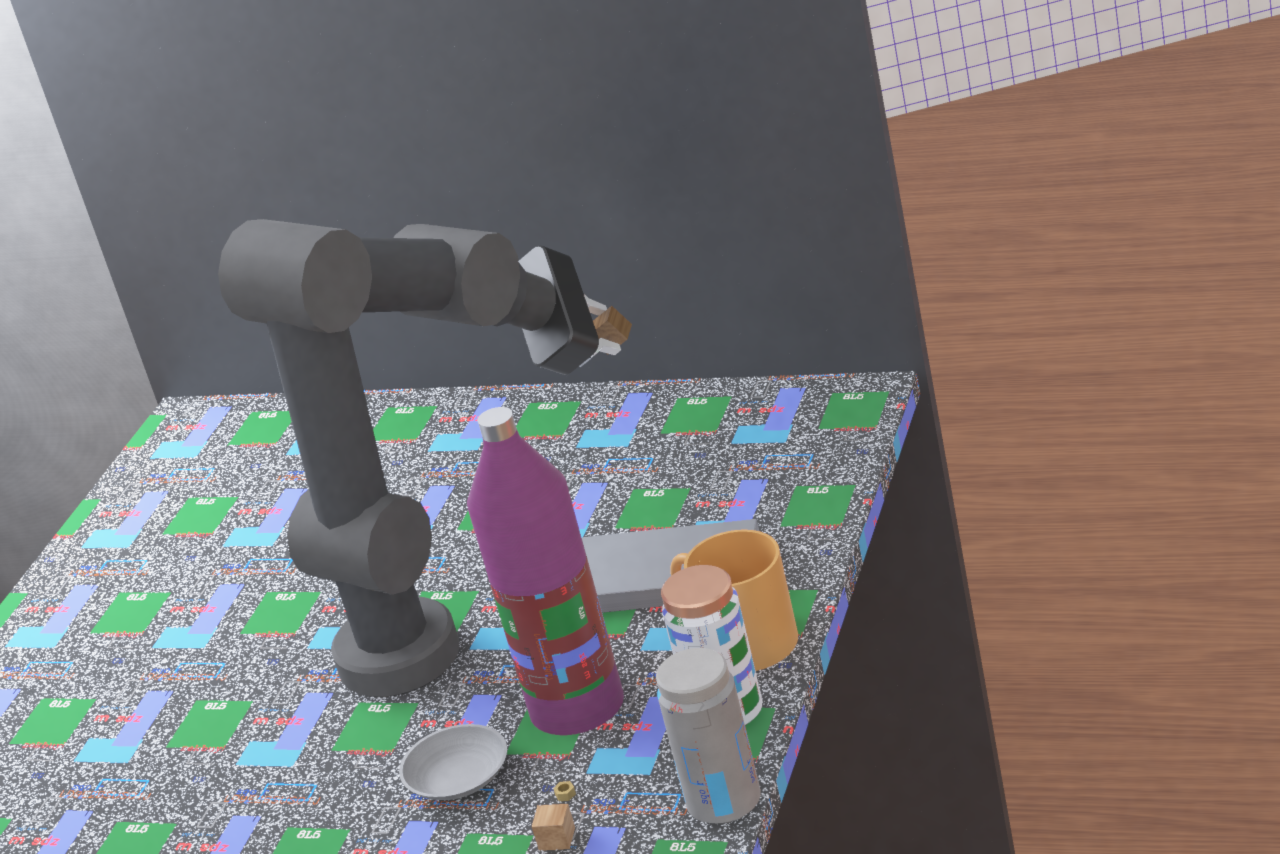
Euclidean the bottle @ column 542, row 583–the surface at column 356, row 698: 0.30 meters
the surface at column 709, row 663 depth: 2.00 meters
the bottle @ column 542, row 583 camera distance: 2.11 meters
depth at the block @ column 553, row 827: 2.05 meters
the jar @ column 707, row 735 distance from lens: 2.00 meters
